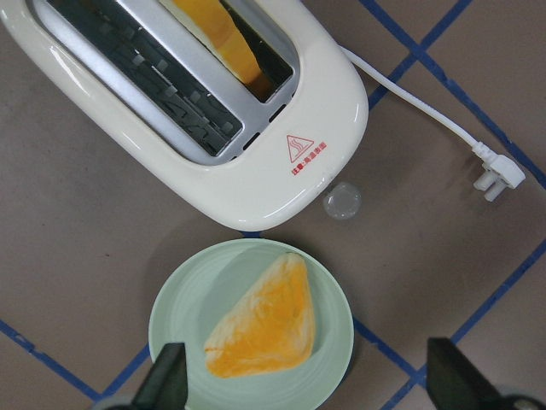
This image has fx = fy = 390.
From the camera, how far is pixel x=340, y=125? around 0.224 m
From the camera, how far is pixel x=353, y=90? around 0.222 m
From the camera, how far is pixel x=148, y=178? around 0.379 m
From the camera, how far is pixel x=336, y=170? around 0.232 m
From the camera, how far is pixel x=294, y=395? around 0.408 m
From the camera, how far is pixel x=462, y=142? around 0.387 m
